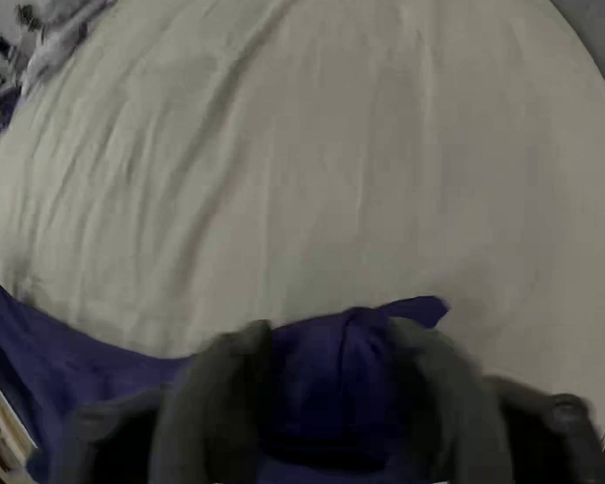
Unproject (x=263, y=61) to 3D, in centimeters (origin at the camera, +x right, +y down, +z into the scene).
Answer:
(-3.4, -13.8, 15.8)

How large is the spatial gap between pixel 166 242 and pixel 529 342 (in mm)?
244

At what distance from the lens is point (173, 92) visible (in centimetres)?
16.6

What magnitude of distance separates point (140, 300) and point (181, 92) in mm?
162

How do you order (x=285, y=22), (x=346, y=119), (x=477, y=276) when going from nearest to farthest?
(x=477, y=276) → (x=346, y=119) → (x=285, y=22)

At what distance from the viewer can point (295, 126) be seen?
14.6 centimetres

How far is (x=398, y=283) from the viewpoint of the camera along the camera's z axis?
0.12 metres

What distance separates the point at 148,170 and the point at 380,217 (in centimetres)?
16.4

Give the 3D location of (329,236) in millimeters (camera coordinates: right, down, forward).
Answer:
(14, -3, 134)

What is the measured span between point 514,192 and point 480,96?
0.08m

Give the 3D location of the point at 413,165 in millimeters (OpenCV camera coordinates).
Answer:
(65, -45, 132)

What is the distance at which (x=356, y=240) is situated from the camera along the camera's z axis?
132 millimetres

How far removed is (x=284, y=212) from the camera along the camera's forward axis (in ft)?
0.46

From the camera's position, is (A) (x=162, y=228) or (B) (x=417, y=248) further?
(A) (x=162, y=228)

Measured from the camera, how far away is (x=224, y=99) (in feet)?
0.51

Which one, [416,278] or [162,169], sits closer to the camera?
[416,278]

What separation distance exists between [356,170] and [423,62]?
11.2 centimetres

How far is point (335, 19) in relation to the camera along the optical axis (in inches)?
6.17

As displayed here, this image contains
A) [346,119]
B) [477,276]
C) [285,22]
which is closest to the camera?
[477,276]

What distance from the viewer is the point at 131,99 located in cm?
17.5

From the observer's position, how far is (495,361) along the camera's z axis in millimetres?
110

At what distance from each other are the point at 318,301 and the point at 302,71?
156 mm

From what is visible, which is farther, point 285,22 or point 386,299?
point 285,22
